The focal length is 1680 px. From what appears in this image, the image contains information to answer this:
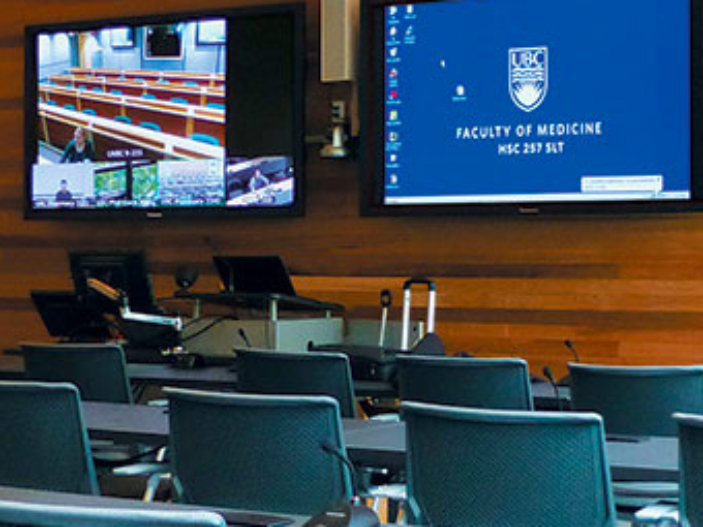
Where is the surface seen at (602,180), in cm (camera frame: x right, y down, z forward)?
(130, -43, 869)

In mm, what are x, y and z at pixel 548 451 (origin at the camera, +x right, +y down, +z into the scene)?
(441, 417, 3800)

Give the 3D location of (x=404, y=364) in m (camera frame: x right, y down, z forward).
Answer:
(0.17, 0.33, 5.51)

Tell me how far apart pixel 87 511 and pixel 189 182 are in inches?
314

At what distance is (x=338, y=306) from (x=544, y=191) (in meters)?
1.25

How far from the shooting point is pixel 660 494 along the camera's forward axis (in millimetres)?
4950

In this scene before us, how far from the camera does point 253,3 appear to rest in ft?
32.8

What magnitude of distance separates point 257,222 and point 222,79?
2.87 feet

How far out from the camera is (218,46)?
1000cm

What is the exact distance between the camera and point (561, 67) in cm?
880

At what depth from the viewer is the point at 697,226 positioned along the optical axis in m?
8.67

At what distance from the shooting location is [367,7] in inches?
375

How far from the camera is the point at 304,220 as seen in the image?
9.89 metres

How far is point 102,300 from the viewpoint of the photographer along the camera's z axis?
853 cm

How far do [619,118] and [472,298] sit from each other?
53.9 inches

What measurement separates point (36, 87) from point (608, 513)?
25.0 ft

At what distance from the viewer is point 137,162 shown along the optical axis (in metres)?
10.3

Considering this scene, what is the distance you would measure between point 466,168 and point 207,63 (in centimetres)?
187
